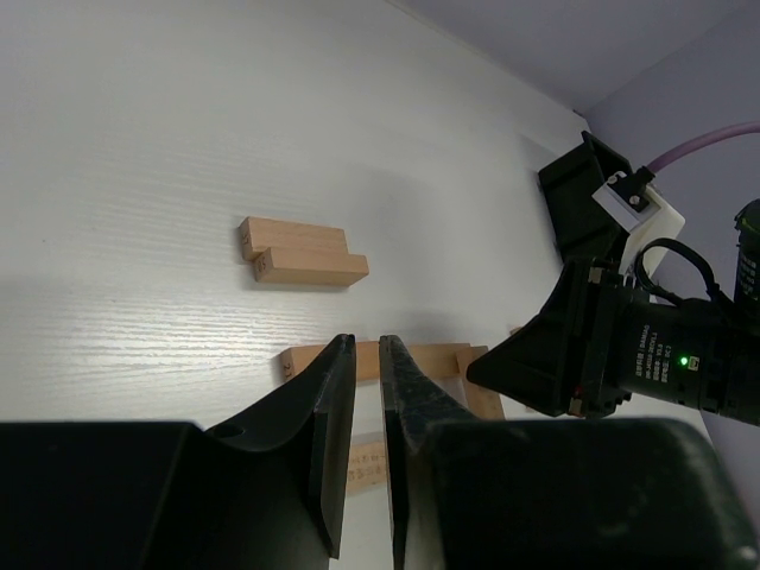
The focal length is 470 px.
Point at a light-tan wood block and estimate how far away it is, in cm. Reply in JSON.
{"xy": [368, 472], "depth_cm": 28.2}
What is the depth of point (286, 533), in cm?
6.3
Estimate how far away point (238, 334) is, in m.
0.275
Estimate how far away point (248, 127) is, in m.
0.338
